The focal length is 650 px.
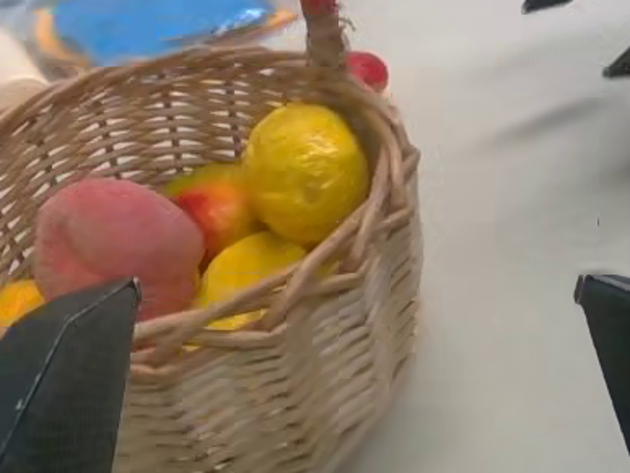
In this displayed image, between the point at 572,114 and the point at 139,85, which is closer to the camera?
the point at 139,85

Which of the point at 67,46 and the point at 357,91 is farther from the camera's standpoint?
the point at 67,46

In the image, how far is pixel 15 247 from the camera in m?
0.285

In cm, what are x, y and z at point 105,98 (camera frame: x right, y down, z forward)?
(-10.0, -6.6, 30.3)

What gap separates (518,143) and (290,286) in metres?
0.274

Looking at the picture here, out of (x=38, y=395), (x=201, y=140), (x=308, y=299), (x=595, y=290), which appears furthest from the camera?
(x=201, y=140)

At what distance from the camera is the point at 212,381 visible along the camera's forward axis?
0.185 metres

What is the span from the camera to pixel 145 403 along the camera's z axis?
0.185m

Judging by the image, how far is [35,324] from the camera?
75 millimetres

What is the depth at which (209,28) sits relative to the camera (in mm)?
569

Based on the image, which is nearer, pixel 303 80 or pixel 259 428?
pixel 259 428

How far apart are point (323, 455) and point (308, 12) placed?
163 millimetres

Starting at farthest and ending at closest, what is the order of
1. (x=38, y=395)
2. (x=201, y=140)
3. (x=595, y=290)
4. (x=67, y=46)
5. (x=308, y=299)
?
(x=67, y=46), (x=201, y=140), (x=308, y=299), (x=595, y=290), (x=38, y=395)

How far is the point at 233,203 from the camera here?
0.279 meters

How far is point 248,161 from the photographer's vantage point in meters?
0.254

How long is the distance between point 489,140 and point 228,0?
0.302m

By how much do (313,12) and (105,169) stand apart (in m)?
0.142

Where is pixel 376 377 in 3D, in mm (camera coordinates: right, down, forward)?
(22, 50, 229)

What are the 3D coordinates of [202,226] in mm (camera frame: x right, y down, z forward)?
(-49, -4, 276)

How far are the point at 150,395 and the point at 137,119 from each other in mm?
176

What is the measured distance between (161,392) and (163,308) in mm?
55

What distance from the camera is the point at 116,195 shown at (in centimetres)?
23.7

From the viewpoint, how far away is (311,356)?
7.74 inches
